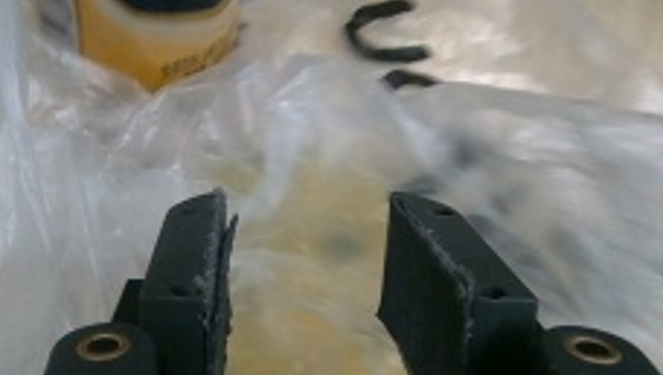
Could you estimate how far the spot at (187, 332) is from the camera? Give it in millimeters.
72 mm.
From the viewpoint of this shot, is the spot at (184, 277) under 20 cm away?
Yes.
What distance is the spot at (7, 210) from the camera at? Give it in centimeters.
15 cm.
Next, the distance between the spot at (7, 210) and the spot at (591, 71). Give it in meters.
0.18 m.
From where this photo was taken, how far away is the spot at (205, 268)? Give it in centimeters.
8 cm.
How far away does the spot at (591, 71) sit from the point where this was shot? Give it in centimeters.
22 cm.
